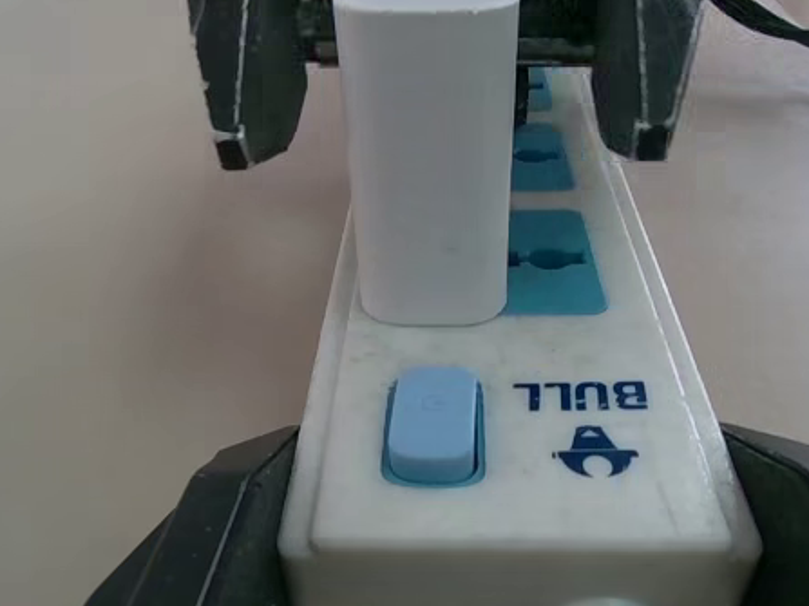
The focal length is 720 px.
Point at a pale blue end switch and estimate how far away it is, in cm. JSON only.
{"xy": [429, 442], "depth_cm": 8.8}
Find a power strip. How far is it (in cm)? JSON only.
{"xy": [603, 523], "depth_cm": 8.3}
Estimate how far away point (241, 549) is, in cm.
7.3
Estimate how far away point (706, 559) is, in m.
0.080
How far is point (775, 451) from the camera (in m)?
0.086
